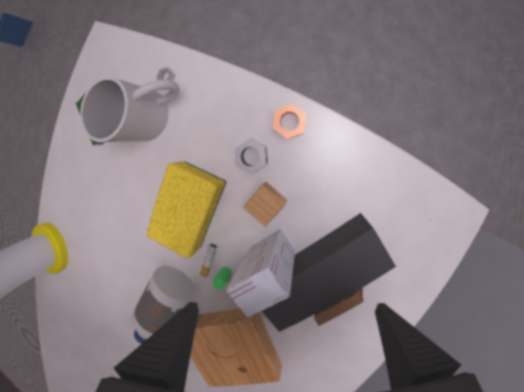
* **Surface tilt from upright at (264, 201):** 90 degrees
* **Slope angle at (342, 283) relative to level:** 0 degrees
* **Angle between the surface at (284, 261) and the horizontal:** 90 degrees
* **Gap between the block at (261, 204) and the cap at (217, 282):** 8.1 cm
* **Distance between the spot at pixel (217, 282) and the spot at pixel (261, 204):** 10.5 cm
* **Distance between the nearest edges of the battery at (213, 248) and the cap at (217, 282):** 1.2 cm
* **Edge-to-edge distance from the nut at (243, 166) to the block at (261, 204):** 1.5 cm
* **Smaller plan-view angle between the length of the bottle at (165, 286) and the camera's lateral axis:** 56 degrees
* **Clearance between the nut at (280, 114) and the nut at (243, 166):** 2.0 cm
